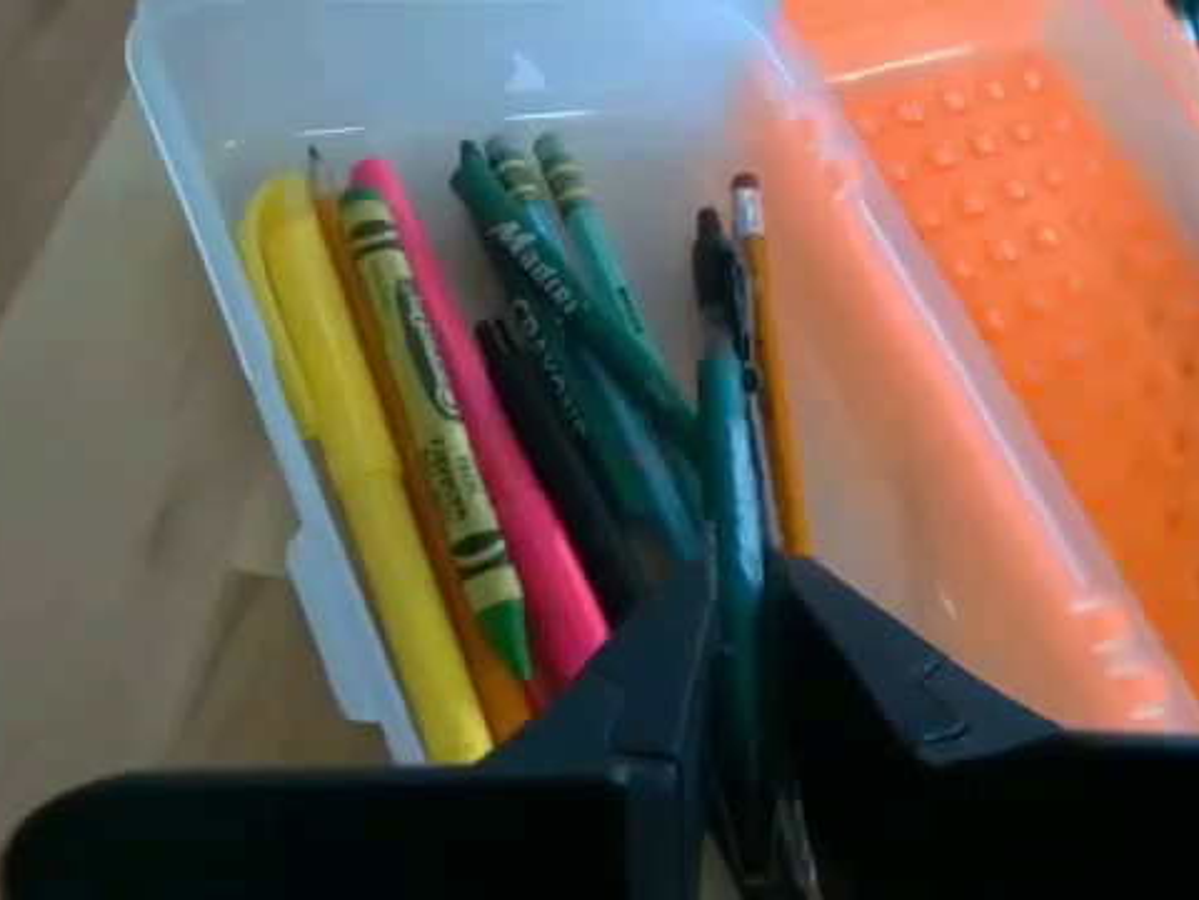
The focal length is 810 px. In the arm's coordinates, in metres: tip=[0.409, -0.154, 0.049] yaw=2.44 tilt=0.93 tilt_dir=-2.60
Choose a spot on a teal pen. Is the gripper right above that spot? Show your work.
Teal pen: pixel (670, 516)
Where the gripper would land: (613, 671)
Gap right in the image ≈ 0.005 m
Gap up in the image ≈ 0.025 m
Image right, in the arm's axes = (cos(yaw), sin(yaw)) = (cos(2.44), sin(2.44)) = (-0.764, 0.645)
Image up, in the arm's axes = (-sin(yaw), cos(yaw)) = (-0.645, -0.764)
Move = gap right * image right + gap up * image up = 0.005 * (-0.764, 0.645) + 0.025 * (-0.645, -0.764) = (-0.020, -0.016) m
Target = tip + move = (0.409, -0.154) + (-0.020, -0.016) = (0.389, -0.170) m
Length of the move = sqrt((-0.020)^2 + (-0.016)^2) = 0.026 m
Lined up (within 0.02 m)? 0.026 >= 0.02, so no
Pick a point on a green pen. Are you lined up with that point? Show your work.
Green pen: pixel (513, 241)
Where the gripper would land: (613, 671)
Gap right in the image ≈ -0.030 m
Gap up in the image ≈ 0.078 m
Image right, in the arm's axes = (cos(yaw), sin(yaw)) = (cos(2.44), sin(2.44)) = (-0.764, 0.645)
Image up, in the arm's axes = (-sin(yaw), cos(yaw)) = (-0.645, -0.764)
Move = gap right * image right + gap up * image up = -0.030 * (-0.764, 0.645) + 0.078 * (-0.645, -0.764) = (-0.027, -0.079) m
Target = tip + move = (0.409, -0.154) + (-0.027, -0.079) = (0.382, -0.233) m
Length of the move = sqrt((-0.027)^2 + (-0.079)^2) = 0.083 m
Lined up (within 0.02 m)? 0.083 >= 0.02, so no
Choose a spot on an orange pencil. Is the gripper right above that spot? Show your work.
Orange pencil: pixel (498, 688)
Where the gripper would land: (613, 671)
Gap right in the image ≈ -0.022 m
Gap up in the image ≈ -0.007 m
Image right, in the arm's axes = (cos(yaw), sin(yaw)) = (cos(2.44), sin(2.44)) = (-0.764, 0.645)
Image up, in the arm's axes = (-sin(yaw), cos(yaw)) = (-0.645, -0.764)
Move = gap right * image right + gap up * image up = -0.022 * (-0.764, 0.645) + (-0.007) * (-0.645, -0.764) = (0.021, -0.009) m
Target = tip + move = (0.409, -0.154) + (0.021, -0.009) = (0.430, -0.163) m
Length of the move = sqrt(0.021^2 + (-0.009)^2) = 0.023 m
Lined up (within 0.02 m)? 0.023 >= 0.02, so no
